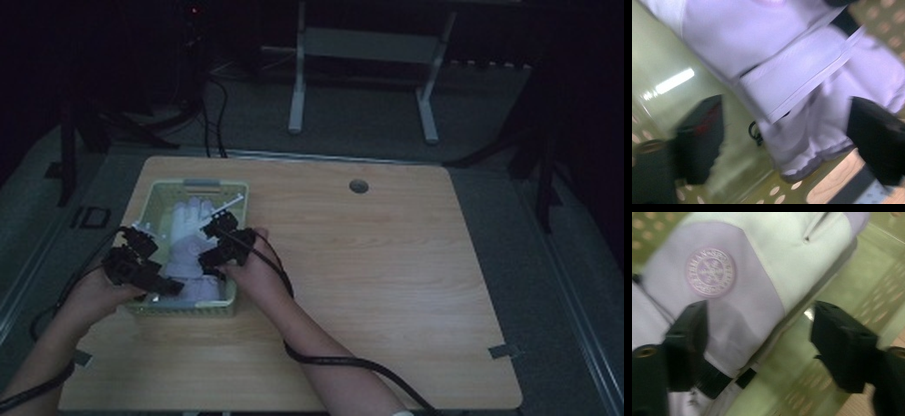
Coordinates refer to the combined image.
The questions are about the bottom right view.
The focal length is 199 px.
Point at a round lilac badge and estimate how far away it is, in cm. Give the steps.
Location: (711, 272)
Endpoints: (702, 249), (717, 294)
Apparent size = √((717 − 702)² + (294 − 249)²) = 47 px
True size ≈ 2.5 cm
Depth = focal length × true size / apparent size = 199 × 2.5 / 47 = 10.6 cm
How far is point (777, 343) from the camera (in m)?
0.166
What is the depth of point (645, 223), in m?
0.192
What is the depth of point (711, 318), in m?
0.100
